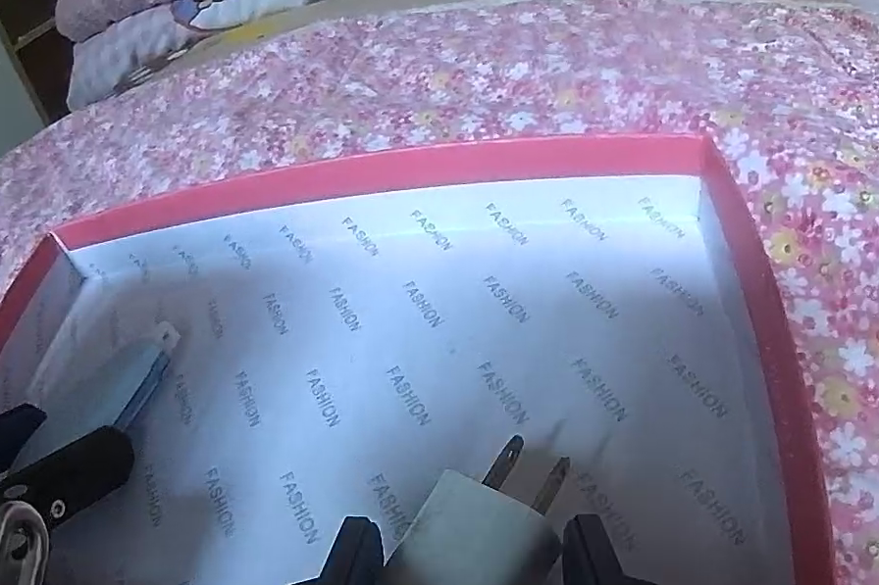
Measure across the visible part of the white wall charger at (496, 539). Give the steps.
Actual size ≈ 2.8 cm
Edges: (429, 497), (549, 572)
Size in pixels = √((549 − 429)² + (572 − 497)²) = 142 px
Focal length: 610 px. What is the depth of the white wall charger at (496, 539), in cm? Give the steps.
Distance from the camera = focal length × actual size / size in pixels = 610 × 2.8 / 142 = 12.0 cm
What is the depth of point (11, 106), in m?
0.97
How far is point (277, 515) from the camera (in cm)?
15.6
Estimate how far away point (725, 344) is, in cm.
16.5
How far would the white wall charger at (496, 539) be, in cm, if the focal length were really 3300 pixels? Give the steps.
Distance from the camera = focal length × actual size / size in pixels = 3300 × 2.8 / 142 = 65.1 cm
